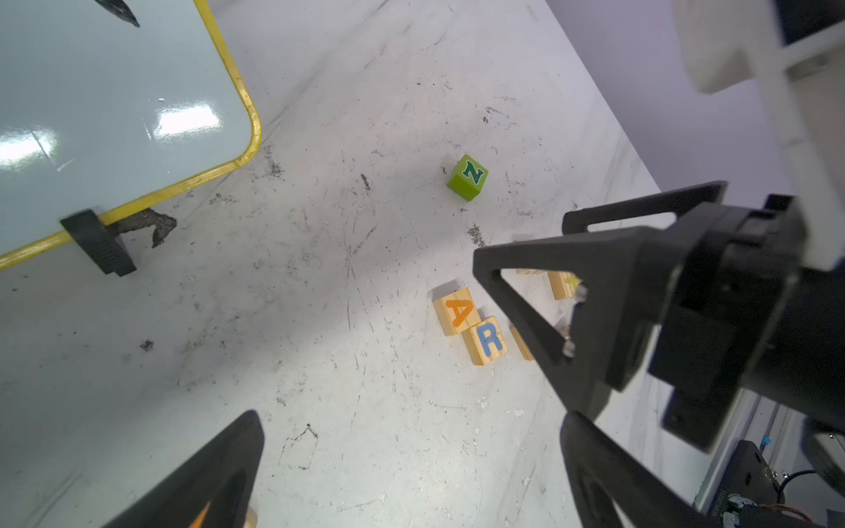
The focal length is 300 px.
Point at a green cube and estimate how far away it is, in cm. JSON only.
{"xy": [468, 180], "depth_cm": 28.3}
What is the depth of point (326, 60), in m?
0.283
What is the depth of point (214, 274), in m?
0.200
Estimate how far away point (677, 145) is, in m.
0.458
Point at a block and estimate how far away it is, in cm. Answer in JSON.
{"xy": [456, 310], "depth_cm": 24.5}
